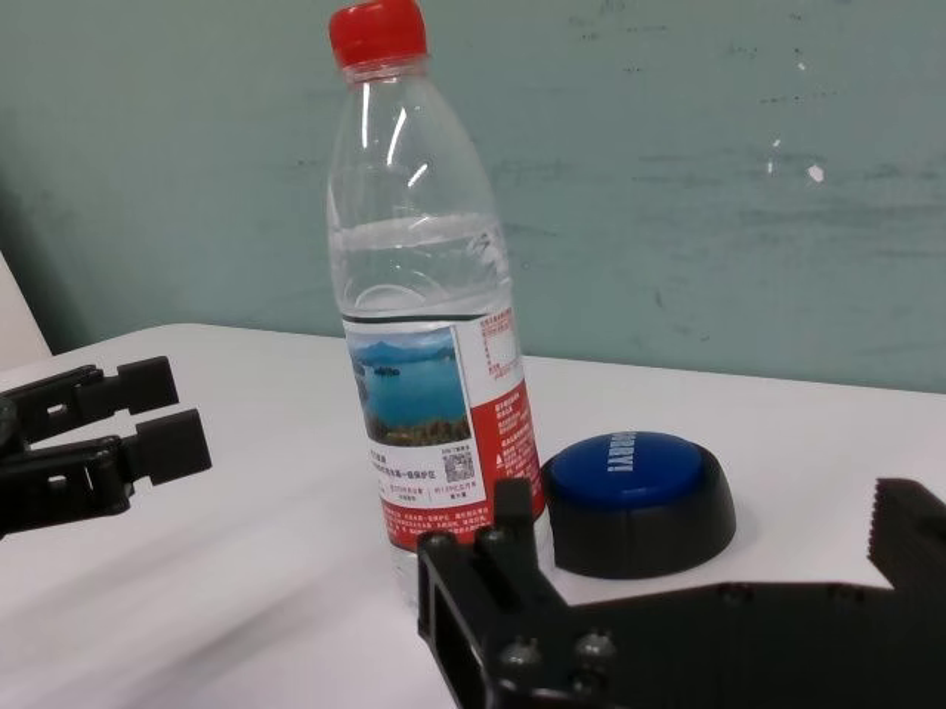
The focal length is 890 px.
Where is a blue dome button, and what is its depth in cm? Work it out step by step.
Position in the image: (615, 471)
Opposite edges: (550, 475), (701, 466)
Apparent size = sqrt((701 - 550)^2 + (475 - 466)^2) = 151 px
True size: about 6.2 cm
Depth = focal length * true size / apparent size = 890 * 6.2 / 151 = 36.5 cm
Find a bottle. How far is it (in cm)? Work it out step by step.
Position in the image: (422, 281)
Opposite edges: (341, 313), (509, 279)
Apparent size = sqrt((509 - 341)^2 + (313 - 279)^2) = 171 px
True size: about 6.1 cm
Depth = focal length * true size / apparent size = 890 * 6.1 / 171 = 31.7 cm
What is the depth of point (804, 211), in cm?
51.8
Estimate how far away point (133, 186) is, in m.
0.973
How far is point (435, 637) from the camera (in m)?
0.144
